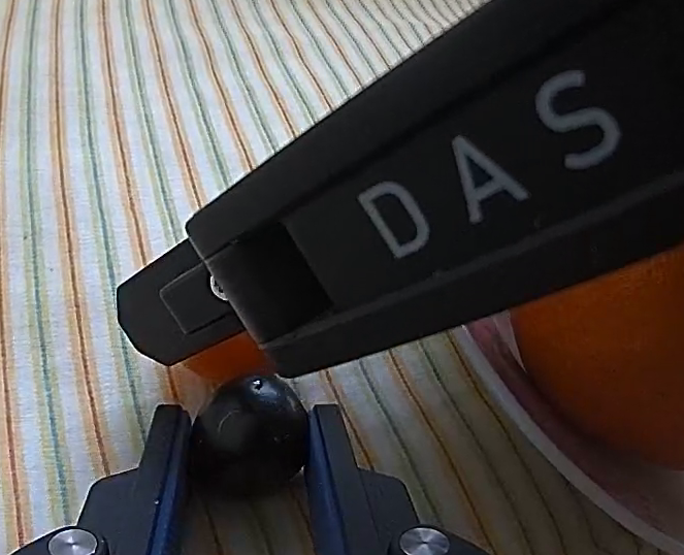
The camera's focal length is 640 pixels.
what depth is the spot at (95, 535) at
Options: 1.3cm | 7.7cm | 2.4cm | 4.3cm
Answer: 7.7cm
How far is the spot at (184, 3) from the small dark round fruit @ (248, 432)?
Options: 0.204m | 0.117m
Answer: 0.204m
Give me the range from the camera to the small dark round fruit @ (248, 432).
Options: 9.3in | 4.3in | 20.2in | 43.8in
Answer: 4.3in
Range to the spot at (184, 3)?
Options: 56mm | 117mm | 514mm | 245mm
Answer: 245mm
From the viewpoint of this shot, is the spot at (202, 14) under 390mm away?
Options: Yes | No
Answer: Yes
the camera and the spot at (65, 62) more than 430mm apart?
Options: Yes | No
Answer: No
